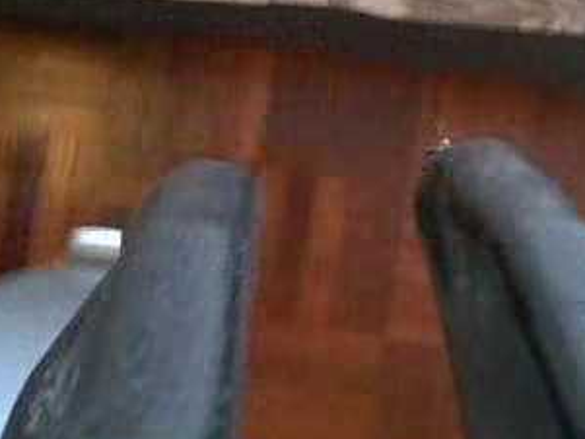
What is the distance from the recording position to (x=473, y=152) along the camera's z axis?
0.094 m

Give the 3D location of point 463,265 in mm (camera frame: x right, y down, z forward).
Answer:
(18, 5, 83)

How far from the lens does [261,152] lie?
2.382ft

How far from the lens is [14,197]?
72.2 centimetres

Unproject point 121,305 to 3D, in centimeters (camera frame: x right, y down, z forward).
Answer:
(-1.4, 0.7, 6.6)

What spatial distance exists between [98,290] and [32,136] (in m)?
0.685

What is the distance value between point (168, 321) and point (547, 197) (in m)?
0.040

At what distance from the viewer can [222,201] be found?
0.083 metres

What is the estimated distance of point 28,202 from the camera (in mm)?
723

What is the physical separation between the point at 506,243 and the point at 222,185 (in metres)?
0.032

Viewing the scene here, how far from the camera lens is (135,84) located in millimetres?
710

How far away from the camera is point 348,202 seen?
73.3 cm

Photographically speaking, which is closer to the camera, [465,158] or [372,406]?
[465,158]

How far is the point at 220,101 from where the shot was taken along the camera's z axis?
71.9 cm

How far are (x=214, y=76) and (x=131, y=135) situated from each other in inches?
3.62

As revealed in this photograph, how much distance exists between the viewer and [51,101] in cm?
71.3

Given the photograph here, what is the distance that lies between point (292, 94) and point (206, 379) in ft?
2.205

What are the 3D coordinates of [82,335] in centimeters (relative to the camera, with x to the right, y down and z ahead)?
(-1.7, 0.9, 6.7)

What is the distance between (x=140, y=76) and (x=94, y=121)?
5.8cm
